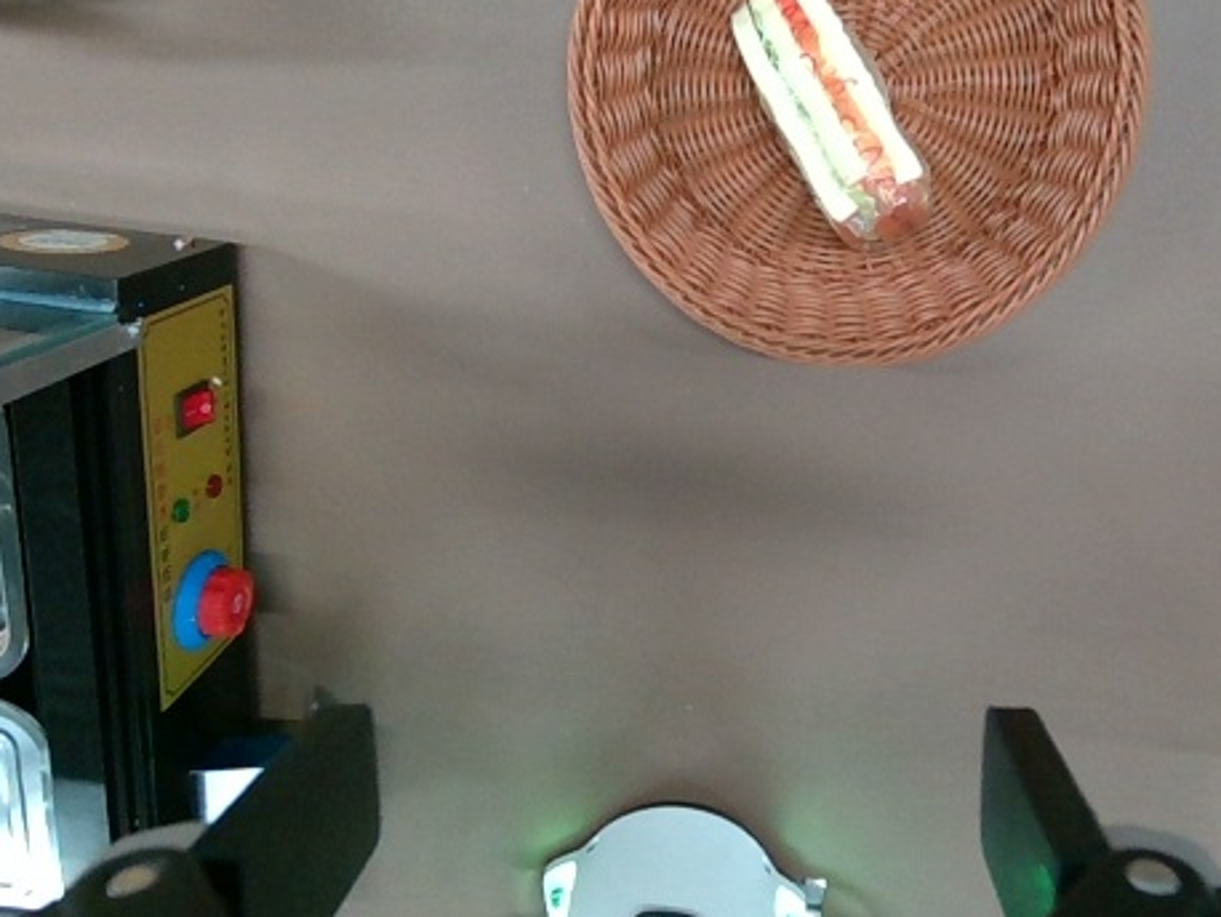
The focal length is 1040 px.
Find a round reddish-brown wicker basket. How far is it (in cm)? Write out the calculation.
Location: (1038, 193)
Edge pixels: (566, 65), (1147, 65)
Size in the image = 1147 - 566 = 581 px
Real size ≈ 29.3 cm
Distance from the camera = focal length * real size / size in the image = 1040 * 29.3 / 581 = 52.4 cm
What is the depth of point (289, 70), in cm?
58.3
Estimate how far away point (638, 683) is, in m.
0.697
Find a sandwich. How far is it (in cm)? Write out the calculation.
Location: (830, 102)
Edge pixels: (780, 132), (878, 78)
Size in the image = sqrt((878 - 780)^2 + (132 - 78)^2) = 112 px
Real size ≈ 5.3 cm
Distance from the camera = focal length * real size / size in the image = 1040 * 5.3 / 112 = 49.2 cm
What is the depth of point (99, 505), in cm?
52.1
